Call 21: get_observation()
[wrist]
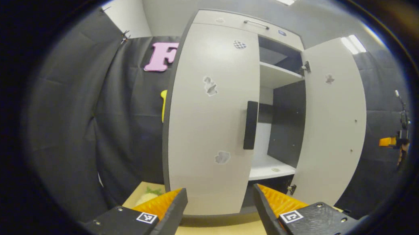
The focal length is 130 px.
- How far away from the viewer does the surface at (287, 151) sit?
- The camera is 0.533 m from the surface at (287, 151).
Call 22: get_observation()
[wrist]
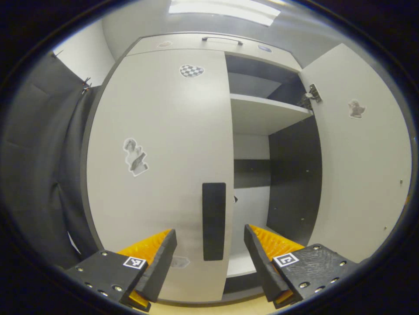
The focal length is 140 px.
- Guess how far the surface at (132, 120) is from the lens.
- Looks like 0.210 m.
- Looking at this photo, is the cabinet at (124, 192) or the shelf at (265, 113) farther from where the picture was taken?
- It's the shelf.
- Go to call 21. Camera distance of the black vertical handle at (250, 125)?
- About 0.368 m.
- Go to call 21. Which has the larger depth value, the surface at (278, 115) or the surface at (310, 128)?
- The farther one is the surface at (278, 115).
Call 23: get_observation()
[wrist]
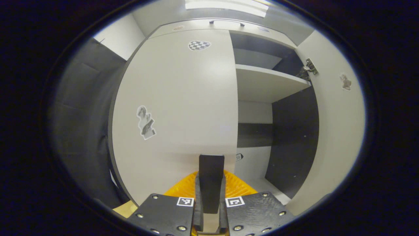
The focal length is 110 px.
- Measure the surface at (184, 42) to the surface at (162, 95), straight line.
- It comes to 0.162 m.
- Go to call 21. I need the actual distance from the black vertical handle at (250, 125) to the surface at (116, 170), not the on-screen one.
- Around 1.077 m, point to point.
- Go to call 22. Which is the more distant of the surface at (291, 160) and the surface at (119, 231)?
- I'd go with the surface at (291, 160).
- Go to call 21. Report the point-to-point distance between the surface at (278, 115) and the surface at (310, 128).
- The distance is about 0.257 m.
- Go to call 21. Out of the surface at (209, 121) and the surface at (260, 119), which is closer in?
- The surface at (209, 121), it seems.
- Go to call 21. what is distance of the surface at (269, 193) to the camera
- Its depth is about 0.107 m.
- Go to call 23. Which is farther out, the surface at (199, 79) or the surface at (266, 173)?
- The surface at (266, 173) sits farther back.
